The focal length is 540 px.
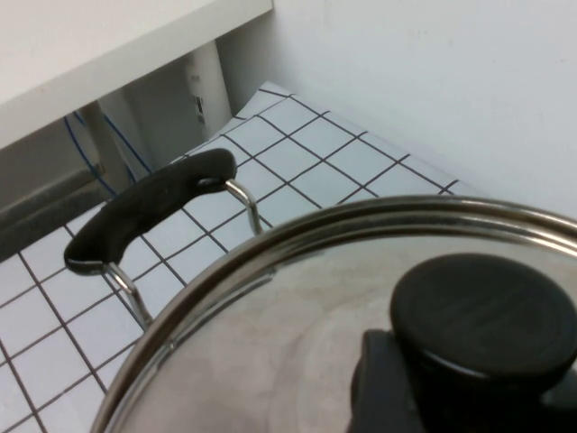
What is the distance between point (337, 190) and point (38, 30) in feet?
1.000

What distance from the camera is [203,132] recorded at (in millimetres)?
658

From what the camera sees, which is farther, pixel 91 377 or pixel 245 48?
pixel 245 48

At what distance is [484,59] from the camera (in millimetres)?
395

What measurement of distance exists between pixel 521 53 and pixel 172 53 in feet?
0.980

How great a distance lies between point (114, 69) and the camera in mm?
476

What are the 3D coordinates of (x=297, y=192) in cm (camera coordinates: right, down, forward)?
(1.4, -2.5, 44.3)

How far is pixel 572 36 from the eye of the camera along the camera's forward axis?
0.339 metres

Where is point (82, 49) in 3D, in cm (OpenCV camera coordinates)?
(-17.0, -14.9, 47.1)

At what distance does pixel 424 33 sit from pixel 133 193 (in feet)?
1.010

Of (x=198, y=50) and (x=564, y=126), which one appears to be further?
(x=198, y=50)

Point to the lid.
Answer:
[270,342]

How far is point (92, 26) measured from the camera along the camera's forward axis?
1.611 ft

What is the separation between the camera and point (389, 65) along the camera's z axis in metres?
0.467

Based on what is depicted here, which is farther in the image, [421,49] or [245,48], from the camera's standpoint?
[245,48]

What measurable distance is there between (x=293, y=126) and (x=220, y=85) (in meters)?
0.143

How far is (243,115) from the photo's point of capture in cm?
53.9

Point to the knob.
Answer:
(483, 311)

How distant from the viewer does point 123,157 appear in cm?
114.2
